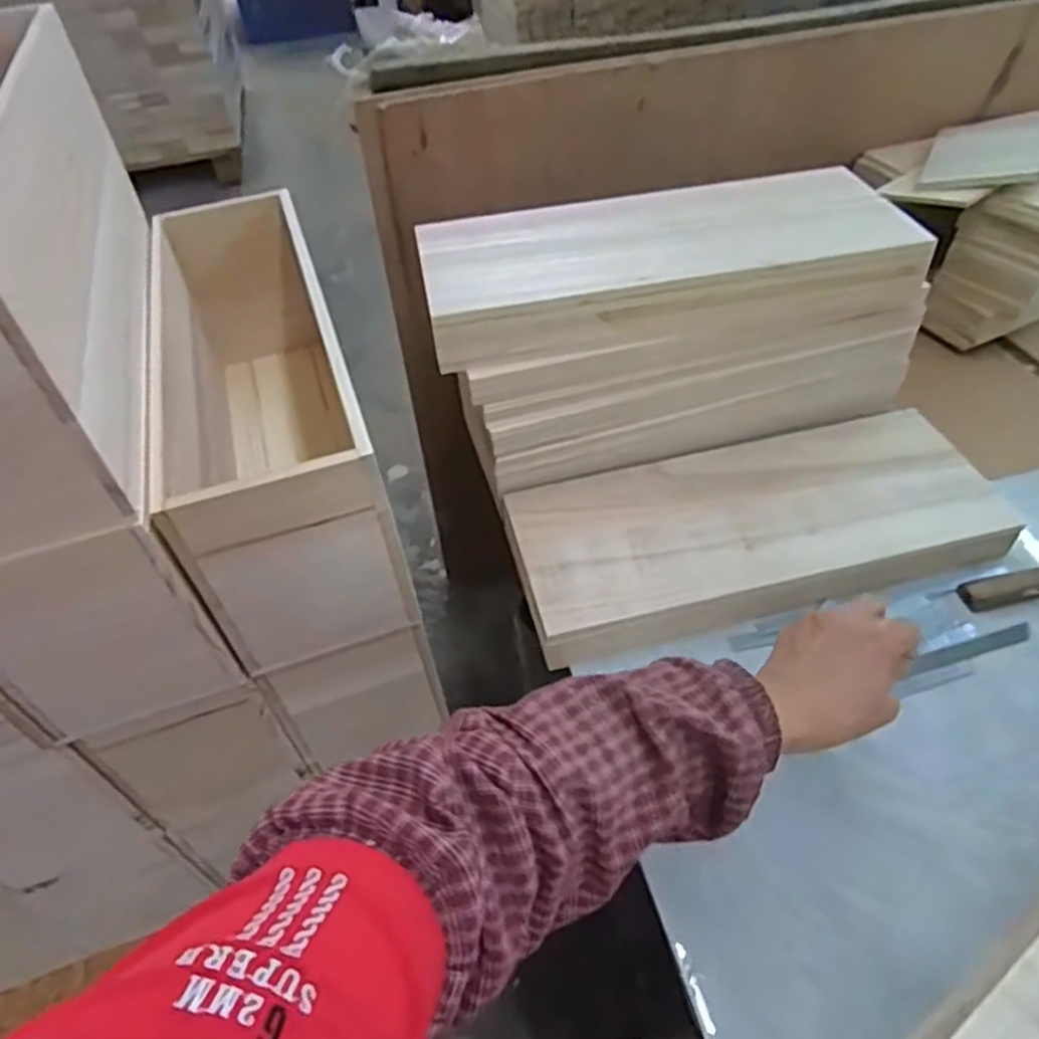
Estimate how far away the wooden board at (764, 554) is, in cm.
63.2
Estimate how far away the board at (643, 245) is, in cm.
61.4
